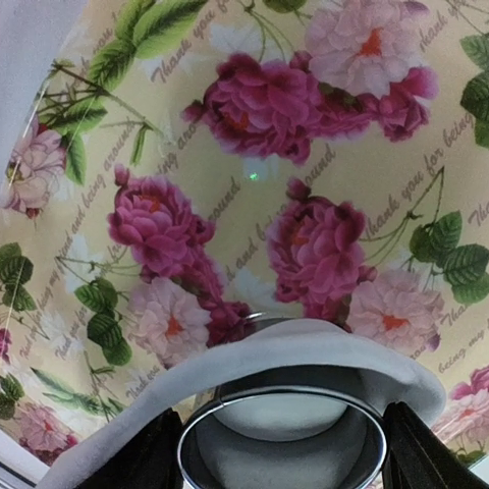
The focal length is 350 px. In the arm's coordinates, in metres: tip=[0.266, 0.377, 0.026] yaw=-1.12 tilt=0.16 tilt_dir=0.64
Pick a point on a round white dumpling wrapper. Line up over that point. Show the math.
Round white dumpling wrapper: at (280, 416)
Where the gripper would land: (295, 369)
Gap right in the image: about -0.005 m
Gap up in the image: about -0.015 m
Image right, in the arm's axes = (cos(yaw), sin(yaw)) = (cos(-1.12), sin(-1.12)) = (0.436, -0.900)
Image up, in the arm's axes = (-sin(yaw), cos(yaw)) = (0.900, 0.436)
Move = gap right * image right + gap up * image up = -0.005 * (0.436, -0.900) + (-0.015) * (0.900, 0.436) = (-0.016, -0.002) m
Target = tip + move = (0.266, 0.377) + (-0.016, -0.002) = (0.250, 0.375) m
Distance to move = sqrt((-0.016)^2 + (-0.002)^2) = 0.016 m
Lined up before the move (within 0.02 m)? 0.016 < 0.02, so yes
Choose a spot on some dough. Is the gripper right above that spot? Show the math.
Dough: at (294, 351)
Where the gripper would land: (295, 369)
Gap right in the image: about 0.000 m
Gap up in the image: about 0.022 m
Image right, in the arm's axes = (cos(yaw), sin(yaw)) = (cos(-1.12), sin(-1.12)) = (0.436, -0.900)
Image up, in the arm's axes = (-sin(yaw), cos(yaw)) = (0.900, 0.436)
Move = gap right * image right + gap up * image up = 0.000 * (0.436, -0.900) + 0.022 * (0.900, 0.436) = (0.020, 0.010) m
Target = tip + move = (0.266, 0.377) + (0.020, 0.010) = (0.286, 0.387) m
Distance to move = sqrt(0.020^2 + 0.010^2) = 0.022 m
Lined up (within 0.02 m)? 0.022 >= 0.02, so no
